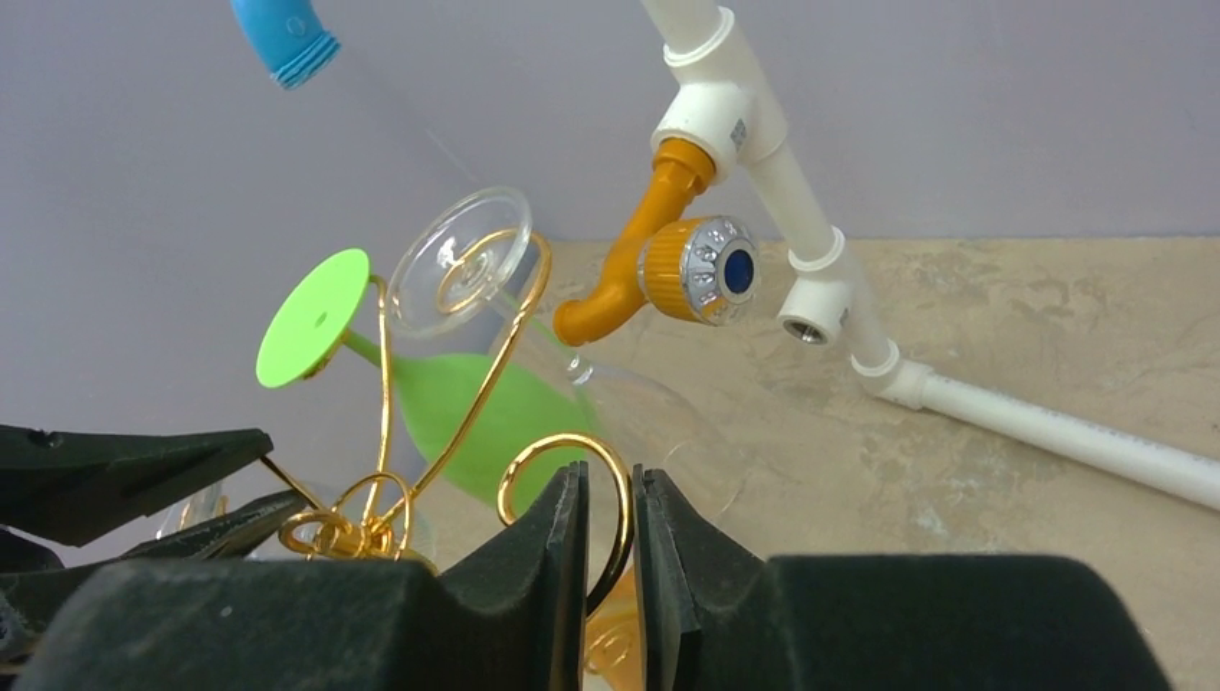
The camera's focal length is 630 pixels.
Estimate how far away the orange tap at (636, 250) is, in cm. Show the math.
Real size ≈ 9.7 cm
Opposite edges: (578, 344), (700, 149)
Size in the image = sqrt((700 - 578)^2 + (344 - 149)^2) = 230 px
Depth = focal length * real size / size in the image = 630 * 9.7 / 230 = 26.6 cm
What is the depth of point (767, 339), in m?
0.568
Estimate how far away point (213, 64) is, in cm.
55.5
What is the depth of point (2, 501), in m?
0.189
